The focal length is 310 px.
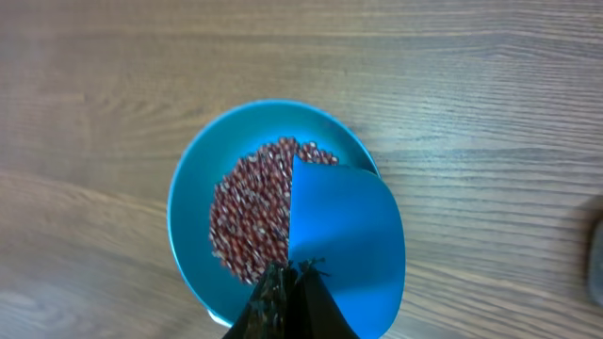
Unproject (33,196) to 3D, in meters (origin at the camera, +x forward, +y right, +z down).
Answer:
(0.417, -0.366, 0.039)

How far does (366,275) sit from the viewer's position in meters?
0.105

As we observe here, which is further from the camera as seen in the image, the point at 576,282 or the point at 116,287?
the point at 116,287

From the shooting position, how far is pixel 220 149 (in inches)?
10.25

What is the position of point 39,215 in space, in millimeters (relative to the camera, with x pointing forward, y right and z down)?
(411, -353, 64)

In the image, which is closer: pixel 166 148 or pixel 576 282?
pixel 576 282

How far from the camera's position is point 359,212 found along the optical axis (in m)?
0.113

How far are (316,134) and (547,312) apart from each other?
0.798 ft

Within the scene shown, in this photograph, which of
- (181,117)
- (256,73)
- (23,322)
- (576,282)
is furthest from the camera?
(23,322)

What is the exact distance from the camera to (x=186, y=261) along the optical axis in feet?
0.776

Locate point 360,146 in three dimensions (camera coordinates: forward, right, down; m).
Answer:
(0.202, 0.040, -0.014)

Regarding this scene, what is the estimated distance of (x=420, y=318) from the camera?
27.7 cm

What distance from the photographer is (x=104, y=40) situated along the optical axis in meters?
0.403

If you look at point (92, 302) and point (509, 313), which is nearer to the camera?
point (509, 313)

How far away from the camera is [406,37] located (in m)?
0.298

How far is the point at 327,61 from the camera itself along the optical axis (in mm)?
318

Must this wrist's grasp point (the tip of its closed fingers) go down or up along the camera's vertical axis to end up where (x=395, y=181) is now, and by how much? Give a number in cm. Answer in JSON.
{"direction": "up", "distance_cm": 2.2}

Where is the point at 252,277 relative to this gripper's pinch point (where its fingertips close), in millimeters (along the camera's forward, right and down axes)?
(163, -39, 58)

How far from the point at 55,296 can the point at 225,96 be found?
34.4 centimetres

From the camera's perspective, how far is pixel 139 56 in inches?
15.13

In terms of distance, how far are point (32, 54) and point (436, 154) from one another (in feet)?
1.826

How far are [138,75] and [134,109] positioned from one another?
1.71 inches

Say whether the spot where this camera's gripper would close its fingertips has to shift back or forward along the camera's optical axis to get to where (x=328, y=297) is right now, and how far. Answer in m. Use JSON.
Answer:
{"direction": "back", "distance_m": 0.024}

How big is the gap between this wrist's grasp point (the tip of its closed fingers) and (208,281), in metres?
0.171

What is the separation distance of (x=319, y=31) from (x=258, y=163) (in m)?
0.159

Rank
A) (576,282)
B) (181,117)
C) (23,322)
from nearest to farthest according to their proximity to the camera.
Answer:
(576,282), (181,117), (23,322)

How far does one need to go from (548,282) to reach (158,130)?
1.377ft
